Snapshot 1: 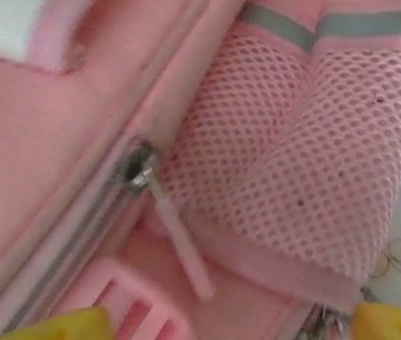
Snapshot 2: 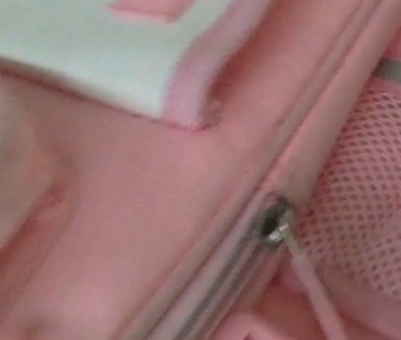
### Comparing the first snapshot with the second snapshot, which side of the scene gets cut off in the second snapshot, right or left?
right

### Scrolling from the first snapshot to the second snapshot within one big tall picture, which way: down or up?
up

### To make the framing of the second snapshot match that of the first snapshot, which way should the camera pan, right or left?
right

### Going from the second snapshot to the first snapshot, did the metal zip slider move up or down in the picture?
up

